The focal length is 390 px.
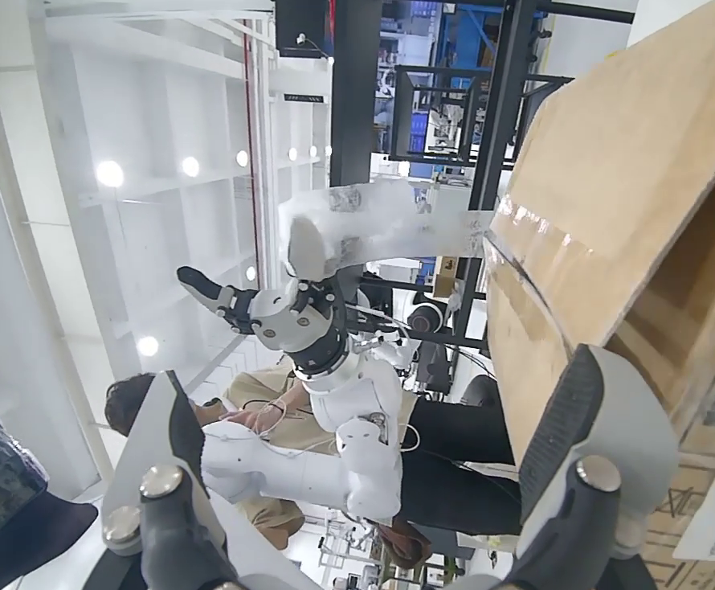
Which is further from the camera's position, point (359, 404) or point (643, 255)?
point (359, 404)

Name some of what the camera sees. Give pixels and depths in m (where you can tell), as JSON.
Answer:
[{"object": "box", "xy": [688, 230], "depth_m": 0.111}, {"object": "bag", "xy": [382, 223]}]

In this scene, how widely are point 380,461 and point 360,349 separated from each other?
0.168m

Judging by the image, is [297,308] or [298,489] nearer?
[297,308]

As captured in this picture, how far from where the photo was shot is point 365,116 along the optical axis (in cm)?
105.9

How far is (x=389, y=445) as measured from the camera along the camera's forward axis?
47.3cm

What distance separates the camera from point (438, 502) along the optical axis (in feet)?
2.893

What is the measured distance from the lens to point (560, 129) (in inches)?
10.01

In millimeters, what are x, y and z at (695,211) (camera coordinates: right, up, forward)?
(93, 23, 100)

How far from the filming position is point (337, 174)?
0.888 m

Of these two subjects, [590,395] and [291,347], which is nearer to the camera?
[590,395]

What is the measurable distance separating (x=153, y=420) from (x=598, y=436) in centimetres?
10.2

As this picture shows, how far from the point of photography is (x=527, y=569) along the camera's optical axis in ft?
0.186

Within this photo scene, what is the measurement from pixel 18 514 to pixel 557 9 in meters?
1.316

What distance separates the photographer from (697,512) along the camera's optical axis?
4.75 inches

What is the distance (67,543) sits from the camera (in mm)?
448

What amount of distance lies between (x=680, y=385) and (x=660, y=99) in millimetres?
102

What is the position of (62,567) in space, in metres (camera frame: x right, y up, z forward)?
(-0.326, -0.298, 0.406)
